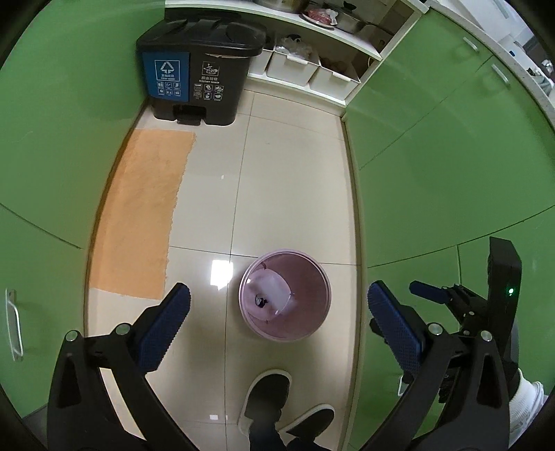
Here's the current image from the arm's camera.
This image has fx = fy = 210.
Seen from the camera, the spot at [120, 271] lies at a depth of 51.6 cm.
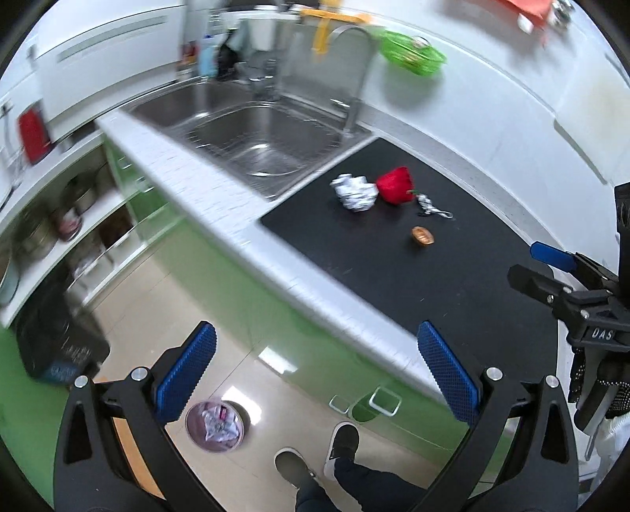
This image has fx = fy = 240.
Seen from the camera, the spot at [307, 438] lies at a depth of 79.8 cm.
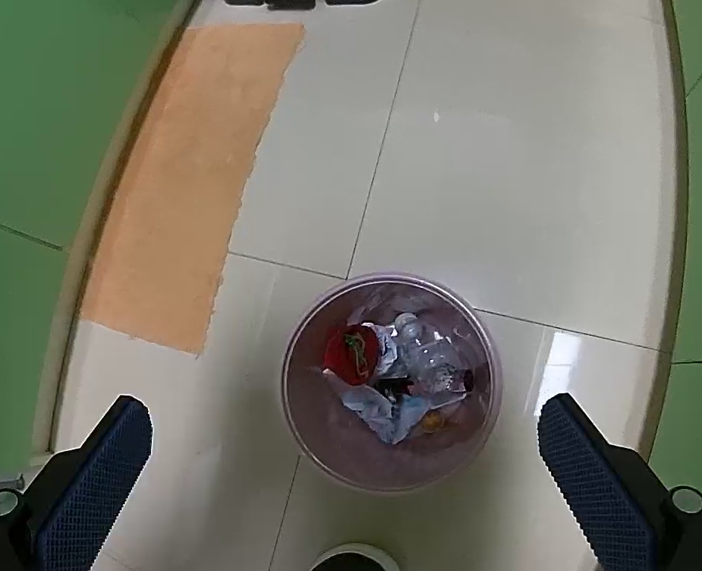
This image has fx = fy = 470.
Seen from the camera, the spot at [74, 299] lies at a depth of 73.6 cm.
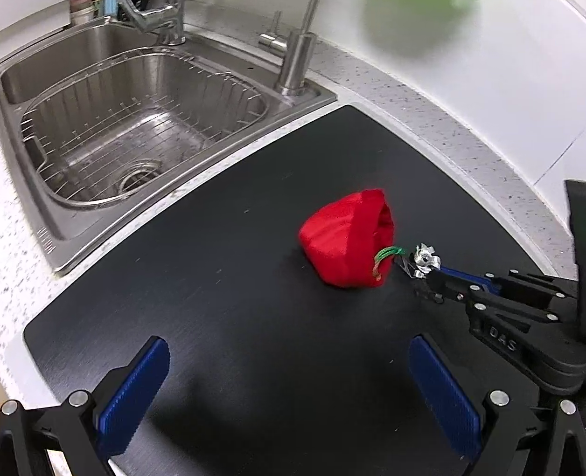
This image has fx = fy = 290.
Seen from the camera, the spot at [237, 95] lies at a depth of 36.3 cm.
